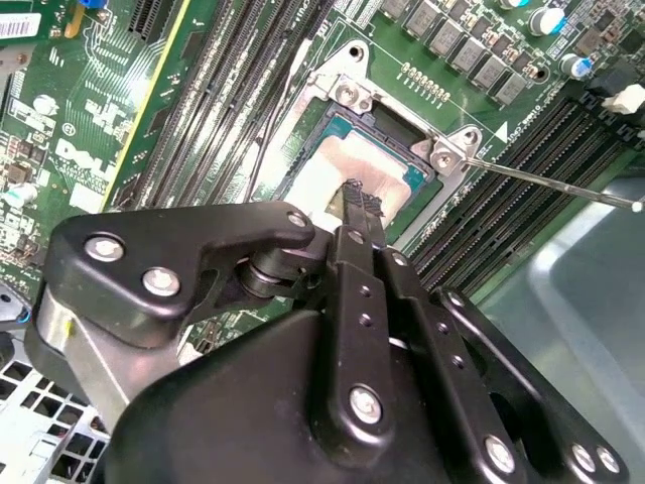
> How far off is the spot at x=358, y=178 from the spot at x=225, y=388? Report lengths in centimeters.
11.6 centimeters.
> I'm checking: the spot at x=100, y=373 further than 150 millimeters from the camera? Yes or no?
No.
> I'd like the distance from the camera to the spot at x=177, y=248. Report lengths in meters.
0.078 meters.
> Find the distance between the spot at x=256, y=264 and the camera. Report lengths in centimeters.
10.8 centimeters.
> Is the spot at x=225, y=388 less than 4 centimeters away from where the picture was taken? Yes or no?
No.
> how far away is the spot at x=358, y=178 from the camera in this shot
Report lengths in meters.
0.162 meters.
